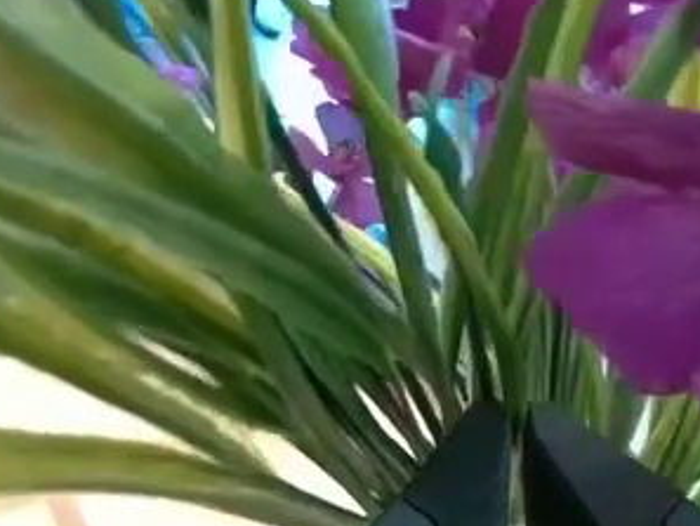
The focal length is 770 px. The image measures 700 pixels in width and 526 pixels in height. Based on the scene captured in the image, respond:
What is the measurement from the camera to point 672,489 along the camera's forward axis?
0.072 m

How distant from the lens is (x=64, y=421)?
42.5 cm

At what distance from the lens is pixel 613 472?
0.076 metres

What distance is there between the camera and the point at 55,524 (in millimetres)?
365

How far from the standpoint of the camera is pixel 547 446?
0.278 feet

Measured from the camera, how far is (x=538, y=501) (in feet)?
0.290
